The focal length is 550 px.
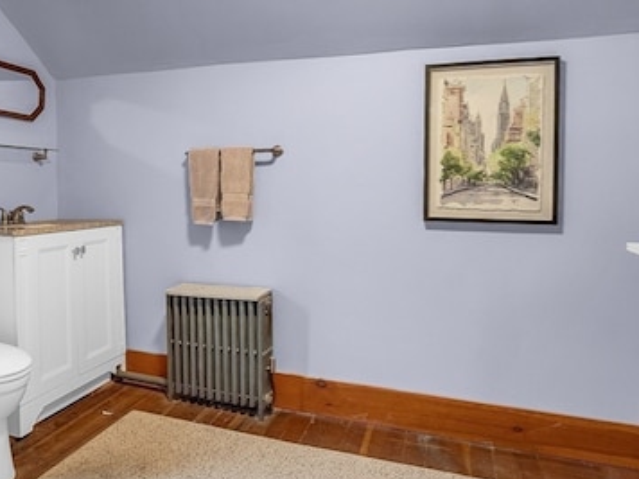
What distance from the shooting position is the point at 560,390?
238 centimetres

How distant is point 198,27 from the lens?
2.43 m

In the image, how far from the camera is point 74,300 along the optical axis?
241 cm

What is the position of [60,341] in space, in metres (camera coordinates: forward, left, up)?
(2.32, 1.16, -0.46)

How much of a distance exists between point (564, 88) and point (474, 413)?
1.36 metres

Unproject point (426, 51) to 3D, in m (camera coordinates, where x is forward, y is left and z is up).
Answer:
(2.36, -0.44, 0.80)

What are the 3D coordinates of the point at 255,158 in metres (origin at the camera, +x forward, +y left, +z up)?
(2.59, 0.32, 0.39)

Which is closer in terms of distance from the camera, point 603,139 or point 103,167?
point 603,139

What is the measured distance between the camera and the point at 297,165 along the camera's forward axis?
101 inches

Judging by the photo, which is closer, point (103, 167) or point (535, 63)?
point (535, 63)

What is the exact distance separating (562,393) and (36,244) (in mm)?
2216

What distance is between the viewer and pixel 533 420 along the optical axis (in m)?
2.39

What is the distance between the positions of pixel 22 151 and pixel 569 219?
256cm

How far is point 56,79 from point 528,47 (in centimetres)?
234

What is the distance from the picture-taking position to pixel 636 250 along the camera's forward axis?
5.79 feet

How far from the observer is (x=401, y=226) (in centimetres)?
246

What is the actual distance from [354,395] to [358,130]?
3.92 ft

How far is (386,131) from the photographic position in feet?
8.00

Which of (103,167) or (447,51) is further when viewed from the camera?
(103,167)

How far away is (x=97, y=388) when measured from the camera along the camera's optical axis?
267cm

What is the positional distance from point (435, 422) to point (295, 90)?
5.20 feet
